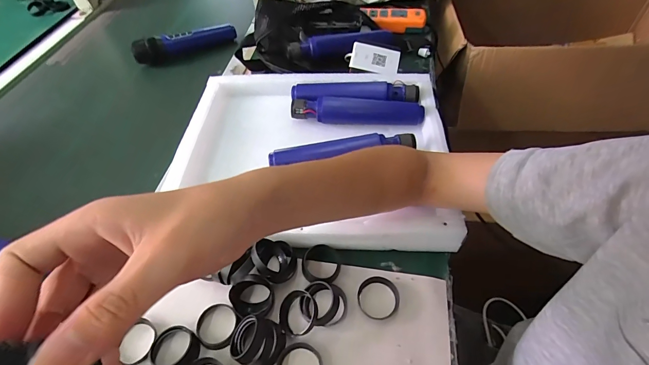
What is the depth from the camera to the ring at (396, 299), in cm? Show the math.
Edges: (378, 276), (378, 320)
Actual size parallel to the image plane ≈ 4.7 cm
Apparent size = 320 - 276 = 44 px
Focal length ≈ 330 px
Distance from the camera = focal length * actual size / apparent size = 330 * 4.7 / 44 = 35.2 cm
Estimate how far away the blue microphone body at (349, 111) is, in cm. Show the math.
Edges: (290, 109), (425, 113)
Actual size parallel to the image plane ≈ 19.7 cm
Apparent size = sqrt((425 - 290)^2 + (113 - 109)^2) = 135 px
Distance from the camera = focal length * actual size / apparent size = 330 * 19.7 / 135 = 48.2 cm
